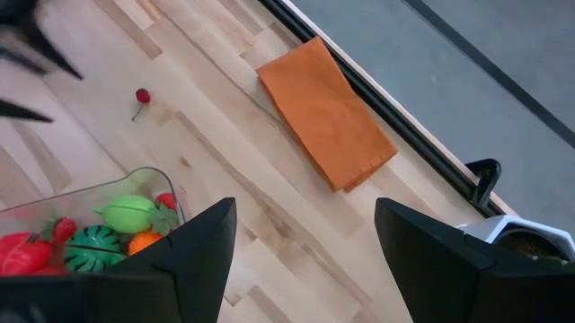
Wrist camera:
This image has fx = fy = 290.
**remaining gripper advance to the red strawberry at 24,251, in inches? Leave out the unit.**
7.5

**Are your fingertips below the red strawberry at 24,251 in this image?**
no

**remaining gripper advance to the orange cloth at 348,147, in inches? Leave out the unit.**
13.2

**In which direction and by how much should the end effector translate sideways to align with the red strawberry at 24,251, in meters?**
0.327 left

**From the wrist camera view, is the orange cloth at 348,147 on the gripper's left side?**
no

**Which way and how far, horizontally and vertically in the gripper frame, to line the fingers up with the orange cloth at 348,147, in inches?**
3.2 right, 3.3 down

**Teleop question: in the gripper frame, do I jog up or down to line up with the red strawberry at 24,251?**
down

